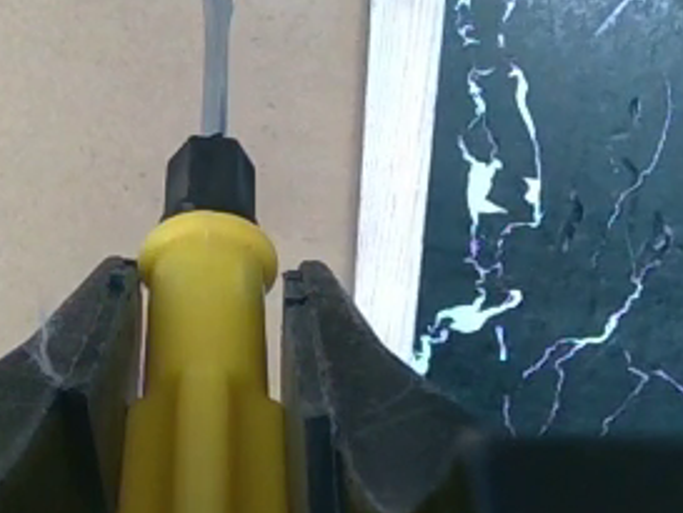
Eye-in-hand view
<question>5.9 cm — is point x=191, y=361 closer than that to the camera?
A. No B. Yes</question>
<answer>A.</answer>
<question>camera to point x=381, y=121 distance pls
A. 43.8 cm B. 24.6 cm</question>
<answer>B.</answer>
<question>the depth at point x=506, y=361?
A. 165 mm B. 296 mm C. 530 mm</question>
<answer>B.</answer>
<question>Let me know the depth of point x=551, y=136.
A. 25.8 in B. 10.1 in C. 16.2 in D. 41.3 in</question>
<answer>B.</answer>
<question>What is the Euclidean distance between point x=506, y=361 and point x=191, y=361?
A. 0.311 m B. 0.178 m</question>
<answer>B.</answer>
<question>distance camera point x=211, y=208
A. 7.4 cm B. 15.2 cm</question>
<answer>B.</answer>
